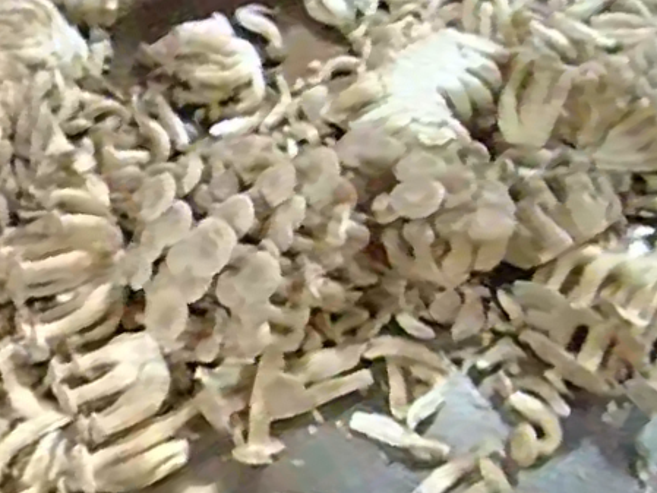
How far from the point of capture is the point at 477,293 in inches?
28.69

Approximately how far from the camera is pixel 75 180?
66.0 cm

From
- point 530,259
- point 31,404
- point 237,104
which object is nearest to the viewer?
point 31,404

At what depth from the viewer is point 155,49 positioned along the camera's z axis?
2.712 feet

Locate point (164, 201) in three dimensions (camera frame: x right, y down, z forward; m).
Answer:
(-0.128, -0.035, 0.629)

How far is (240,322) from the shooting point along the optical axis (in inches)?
23.67

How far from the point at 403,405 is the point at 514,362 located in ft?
0.332

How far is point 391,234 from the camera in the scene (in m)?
0.656

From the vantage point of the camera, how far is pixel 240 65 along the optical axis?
0.822 metres

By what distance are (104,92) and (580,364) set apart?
523mm

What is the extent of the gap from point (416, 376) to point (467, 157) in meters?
0.223

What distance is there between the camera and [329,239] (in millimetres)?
626

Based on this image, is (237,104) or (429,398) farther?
(237,104)

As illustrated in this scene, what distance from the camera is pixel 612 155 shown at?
0.818m

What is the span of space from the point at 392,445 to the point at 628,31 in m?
0.497

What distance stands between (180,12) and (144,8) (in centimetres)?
4.7

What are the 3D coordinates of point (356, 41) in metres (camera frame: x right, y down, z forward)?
(0.029, -0.226, 0.907)

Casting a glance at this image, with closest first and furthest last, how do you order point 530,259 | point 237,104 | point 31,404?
1. point 31,404
2. point 530,259
3. point 237,104

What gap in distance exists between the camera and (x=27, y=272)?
2.011 ft

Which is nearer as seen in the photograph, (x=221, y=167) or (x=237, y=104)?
(x=221, y=167)

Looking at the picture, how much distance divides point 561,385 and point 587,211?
14.2cm

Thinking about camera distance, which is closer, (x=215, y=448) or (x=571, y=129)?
(x=215, y=448)

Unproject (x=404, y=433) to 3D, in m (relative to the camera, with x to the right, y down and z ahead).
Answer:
(0.056, 0.144, 0.665)
